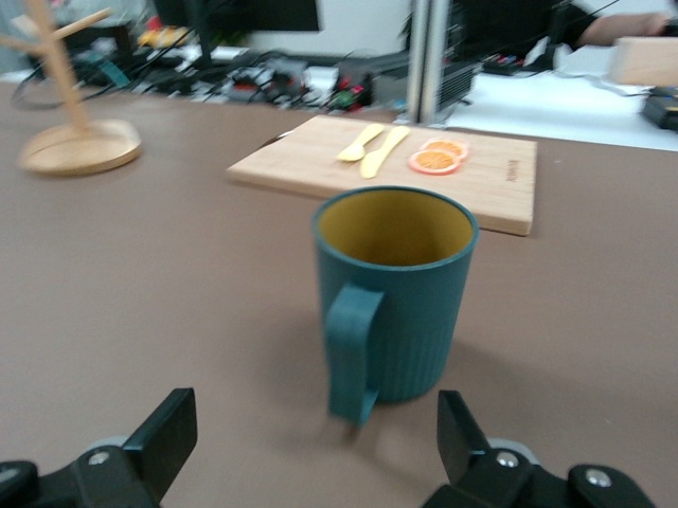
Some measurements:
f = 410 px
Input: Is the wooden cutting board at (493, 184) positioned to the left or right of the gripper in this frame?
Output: right
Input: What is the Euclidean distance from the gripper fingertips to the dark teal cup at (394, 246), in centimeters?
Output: about 11.9 centimeters
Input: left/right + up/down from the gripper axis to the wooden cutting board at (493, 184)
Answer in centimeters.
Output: right: 17.1 centimeters, up: 11.7 centimeters
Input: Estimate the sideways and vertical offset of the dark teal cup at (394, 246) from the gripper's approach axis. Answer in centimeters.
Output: right: 4.2 centimeters, up: 6.2 centimeters
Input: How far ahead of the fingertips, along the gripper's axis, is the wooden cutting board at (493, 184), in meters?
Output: about 0.285 meters
